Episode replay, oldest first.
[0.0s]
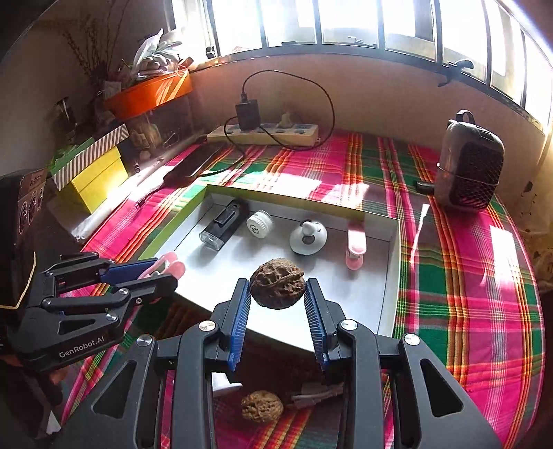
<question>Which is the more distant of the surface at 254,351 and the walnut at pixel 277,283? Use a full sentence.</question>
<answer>Depth comparison of the surface at 254,351 and the walnut at pixel 277,283: the farther is the surface at 254,351.</answer>
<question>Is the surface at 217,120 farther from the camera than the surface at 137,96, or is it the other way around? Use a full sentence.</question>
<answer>Ranking the surface at 217,120 and the surface at 137,96 by depth, the farther comes out as the surface at 217,120.</answer>
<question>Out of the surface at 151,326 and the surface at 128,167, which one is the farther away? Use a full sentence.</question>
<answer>Of the surface at 151,326 and the surface at 128,167, the camera is farther from the surface at 128,167.</answer>
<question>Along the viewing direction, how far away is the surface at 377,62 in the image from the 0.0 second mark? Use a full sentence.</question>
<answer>From where the picture was taken, the surface at 377,62 in the image from the 0.0 second mark is about 30.9 cm away.</answer>
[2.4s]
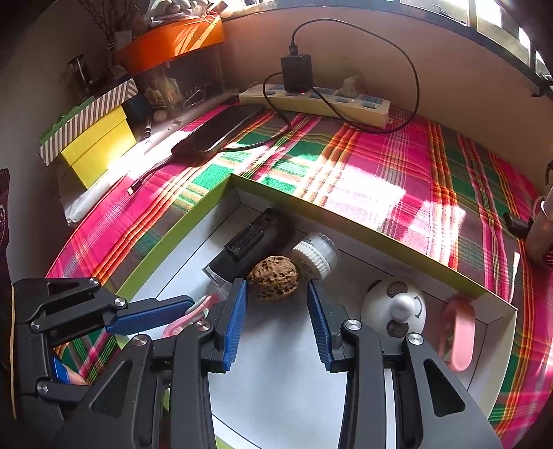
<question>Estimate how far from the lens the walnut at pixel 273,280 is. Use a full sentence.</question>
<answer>From where the picture was taken, the walnut at pixel 273,280 is about 11.4 cm away.</answer>
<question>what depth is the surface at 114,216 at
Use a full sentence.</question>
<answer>The distance from the camera to the surface at 114,216 is 21.3 cm.</answer>
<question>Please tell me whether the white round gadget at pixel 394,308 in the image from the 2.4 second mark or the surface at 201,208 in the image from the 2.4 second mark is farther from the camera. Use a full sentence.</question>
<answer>From the camera's viewpoint, the farther of the white round gadget at pixel 394,308 in the image from the 2.4 second mark and the surface at 201,208 in the image from the 2.4 second mark is the surface at 201,208 in the image from the 2.4 second mark.</answer>
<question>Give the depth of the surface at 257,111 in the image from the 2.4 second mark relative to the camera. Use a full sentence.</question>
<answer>In camera coordinates, the surface at 257,111 in the image from the 2.4 second mark has a depth of 29.4 cm.</answer>
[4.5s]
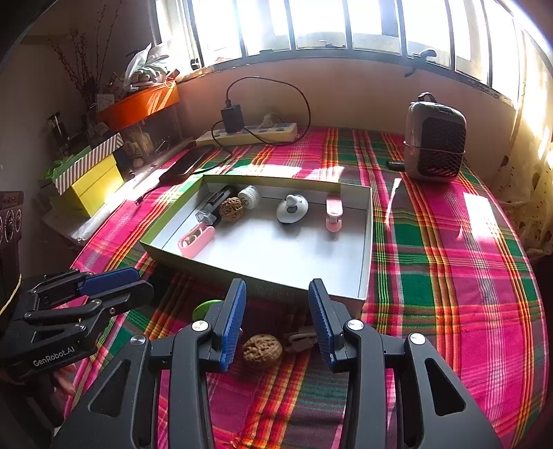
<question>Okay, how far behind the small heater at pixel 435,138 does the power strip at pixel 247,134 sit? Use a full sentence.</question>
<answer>The difference in camera distance, the power strip at pixel 247,134 minus the small heater at pixel 435,138, is 23.2 cm.</answer>
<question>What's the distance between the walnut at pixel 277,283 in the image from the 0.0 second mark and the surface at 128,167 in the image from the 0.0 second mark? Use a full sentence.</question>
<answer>The distance from the walnut at pixel 277,283 in the image from the 0.0 second mark to the surface at 128,167 in the image from the 0.0 second mark is 55.8 cm.</answer>
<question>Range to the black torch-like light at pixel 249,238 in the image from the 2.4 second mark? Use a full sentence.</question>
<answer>The estimated depth of the black torch-like light at pixel 249,238 in the image from the 2.4 second mark from the camera is 13.7 cm.</answer>
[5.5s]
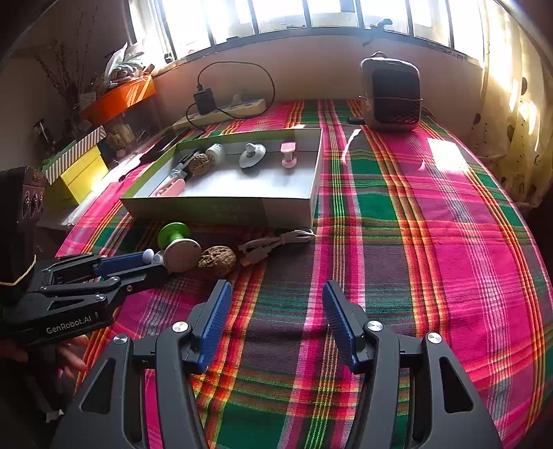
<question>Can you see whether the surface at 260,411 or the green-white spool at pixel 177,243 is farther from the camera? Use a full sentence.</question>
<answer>Measured from the camera, the farther of the surface at 260,411 and the green-white spool at pixel 177,243 is the green-white spool at pixel 177,243.</answer>
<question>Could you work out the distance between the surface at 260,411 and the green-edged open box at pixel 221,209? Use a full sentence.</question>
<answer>The Euclidean distance from the surface at 260,411 to the green-edged open box at pixel 221,209 measures 16.3 cm.</answer>
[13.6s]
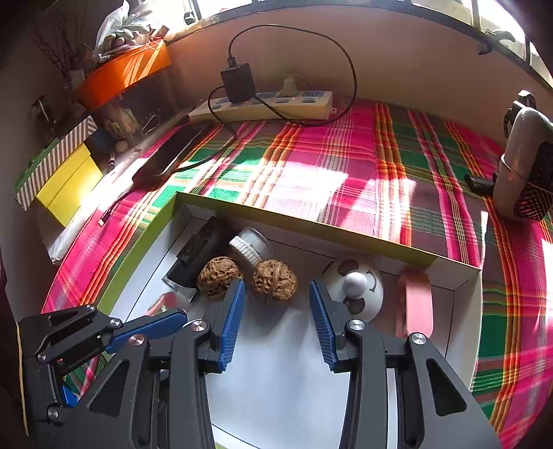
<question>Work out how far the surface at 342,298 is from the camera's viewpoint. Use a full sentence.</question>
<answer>The surface at 342,298 has a depth from the camera of 11.3 cm.</answer>
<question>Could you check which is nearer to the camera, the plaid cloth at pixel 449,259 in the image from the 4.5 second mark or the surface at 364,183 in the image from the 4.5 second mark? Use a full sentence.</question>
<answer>The plaid cloth at pixel 449,259 in the image from the 4.5 second mark and the surface at 364,183 in the image from the 4.5 second mark differ in depth, and the closer of them is the plaid cloth at pixel 449,259 in the image from the 4.5 second mark.</answer>
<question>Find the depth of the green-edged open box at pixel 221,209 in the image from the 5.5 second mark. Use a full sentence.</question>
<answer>The camera sees the green-edged open box at pixel 221,209 in the image from the 5.5 second mark at a depth of 18.7 cm.</answer>
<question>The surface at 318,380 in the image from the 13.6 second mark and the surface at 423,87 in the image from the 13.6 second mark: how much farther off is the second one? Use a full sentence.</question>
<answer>The surface at 423,87 in the image from the 13.6 second mark is farther from the camera than the surface at 318,380 in the image from the 13.6 second mark by 14.2 cm.</answer>
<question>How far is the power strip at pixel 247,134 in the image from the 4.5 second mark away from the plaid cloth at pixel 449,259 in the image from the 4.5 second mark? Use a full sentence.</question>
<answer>Taking depth into account, the power strip at pixel 247,134 in the image from the 4.5 second mark and the plaid cloth at pixel 449,259 in the image from the 4.5 second mark are 46.4 cm apart.</answer>
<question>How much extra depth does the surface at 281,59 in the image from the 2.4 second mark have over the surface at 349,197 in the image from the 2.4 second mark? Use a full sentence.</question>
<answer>Along the depth axis, the surface at 281,59 in the image from the 2.4 second mark lies beyond the surface at 349,197 in the image from the 2.4 second mark by 7.8 cm.</answer>
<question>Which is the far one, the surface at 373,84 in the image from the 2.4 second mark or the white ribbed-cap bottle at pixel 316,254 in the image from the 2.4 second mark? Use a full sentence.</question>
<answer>Checking the surface at 373,84 in the image from the 2.4 second mark against the white ribbed-cap bottle at pixel 316,254 in the image from the 2.4 second mark, the farther from the camera turns out to be the surface at 373,84 in the image from the 2.4 second mark.</answer>
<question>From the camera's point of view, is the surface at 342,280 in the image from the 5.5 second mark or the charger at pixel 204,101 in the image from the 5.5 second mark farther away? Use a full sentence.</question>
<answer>Between the charger at pixel 204,101 in the image from the 5.5 second mark and the surface at 342,280 in the image from the 5.5 second mark, the one lying at greater depth is the charger at pixel 204,101 in the image from the 5.5 second mark.</answer>
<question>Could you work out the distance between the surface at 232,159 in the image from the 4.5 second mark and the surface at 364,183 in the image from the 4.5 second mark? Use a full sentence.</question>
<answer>The vector from the surface at 232,159 in the image from the 4.5 second mark to the surface at 364,183 in the image from the 4.5 second mark has a length of 26.8 cm.</answer>
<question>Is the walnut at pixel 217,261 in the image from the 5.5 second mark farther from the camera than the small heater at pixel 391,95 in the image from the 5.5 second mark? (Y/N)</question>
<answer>N.</answer>
